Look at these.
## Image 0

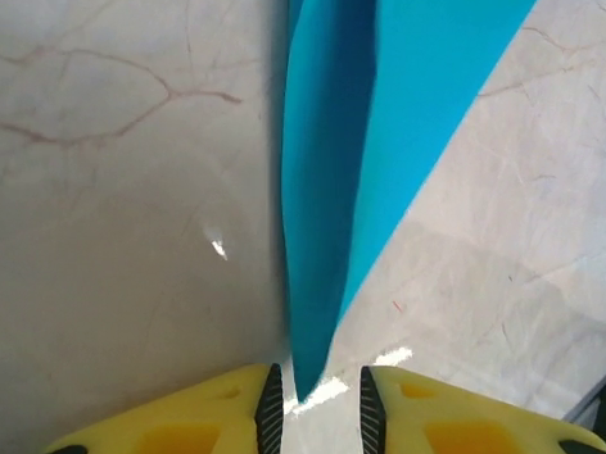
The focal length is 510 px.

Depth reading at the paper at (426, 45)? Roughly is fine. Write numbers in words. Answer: One hundred two millimetres
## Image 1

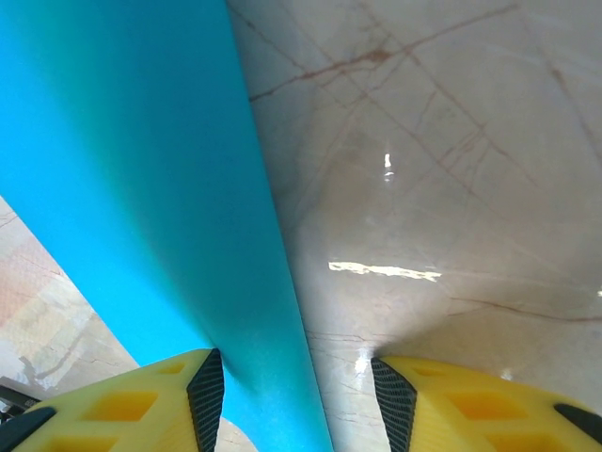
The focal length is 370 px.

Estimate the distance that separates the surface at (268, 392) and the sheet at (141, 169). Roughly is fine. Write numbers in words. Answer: Seventy-one millimetres
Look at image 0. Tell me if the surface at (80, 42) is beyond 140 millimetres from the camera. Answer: No
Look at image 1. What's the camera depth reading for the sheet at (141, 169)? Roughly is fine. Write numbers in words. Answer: Sixty-six millimetres
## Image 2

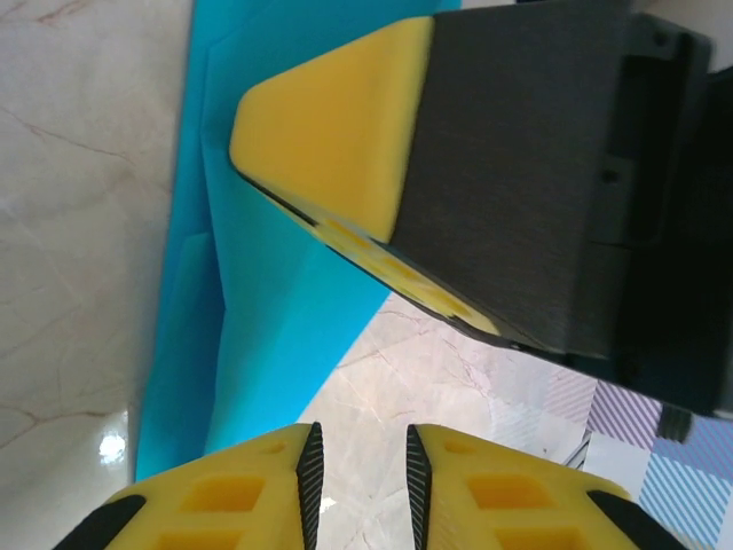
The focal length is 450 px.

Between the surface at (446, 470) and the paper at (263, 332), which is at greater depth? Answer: The paper at (263, 332)
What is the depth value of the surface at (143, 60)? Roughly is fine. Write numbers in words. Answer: Eighty-one millimetres
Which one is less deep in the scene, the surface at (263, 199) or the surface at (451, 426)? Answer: The surface at (263, 199)
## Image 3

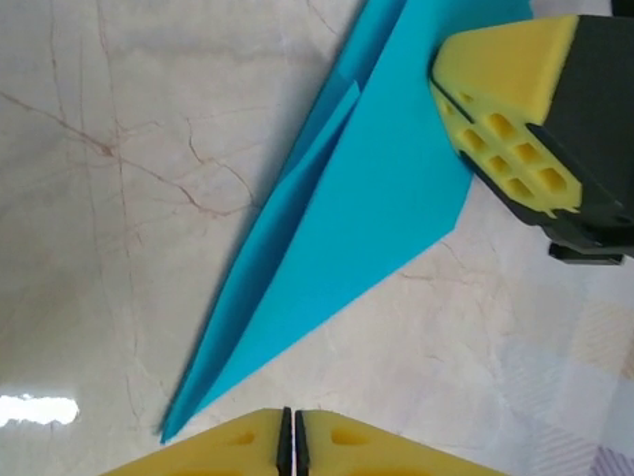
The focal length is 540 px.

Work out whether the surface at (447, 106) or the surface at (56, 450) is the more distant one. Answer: The surface at (447, 106)
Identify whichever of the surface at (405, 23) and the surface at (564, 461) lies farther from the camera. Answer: The surface at (564, 461)
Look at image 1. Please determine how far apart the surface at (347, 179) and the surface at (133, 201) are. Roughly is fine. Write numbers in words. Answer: Forty-three millimetres
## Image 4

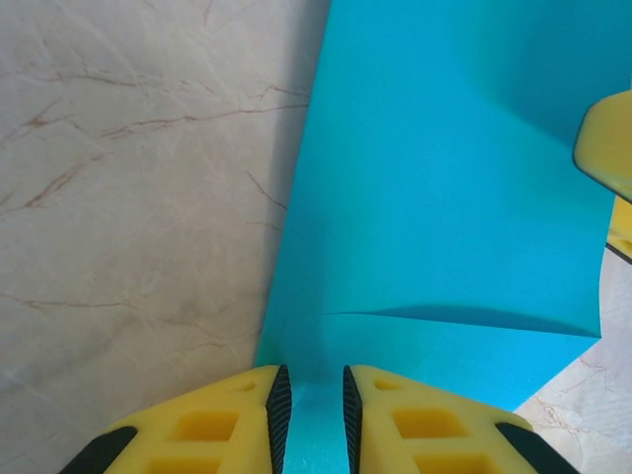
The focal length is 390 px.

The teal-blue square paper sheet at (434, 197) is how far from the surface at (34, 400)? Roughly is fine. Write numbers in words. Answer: Ninety-six millimetres
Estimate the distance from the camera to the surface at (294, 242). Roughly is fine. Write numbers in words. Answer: Eighty-six millimetres
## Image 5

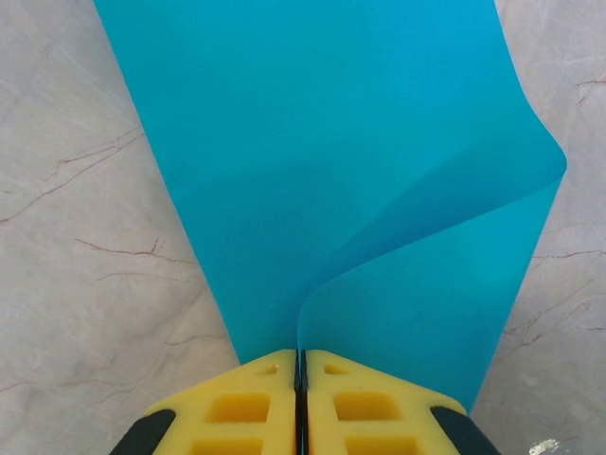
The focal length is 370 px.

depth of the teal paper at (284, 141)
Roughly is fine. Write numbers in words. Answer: Ninety millimetres
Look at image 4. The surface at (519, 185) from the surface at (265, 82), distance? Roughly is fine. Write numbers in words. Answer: Eighty-two millimetres
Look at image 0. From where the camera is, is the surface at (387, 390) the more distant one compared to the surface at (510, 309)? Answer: No
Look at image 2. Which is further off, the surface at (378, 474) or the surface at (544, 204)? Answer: The surface at (378, 474)
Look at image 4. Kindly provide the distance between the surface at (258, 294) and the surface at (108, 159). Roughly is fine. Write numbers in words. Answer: Thirty-nine millimetres
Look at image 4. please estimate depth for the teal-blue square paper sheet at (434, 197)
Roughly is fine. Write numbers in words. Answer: One hundred one millimetres
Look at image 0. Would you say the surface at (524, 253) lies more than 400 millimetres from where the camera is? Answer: No
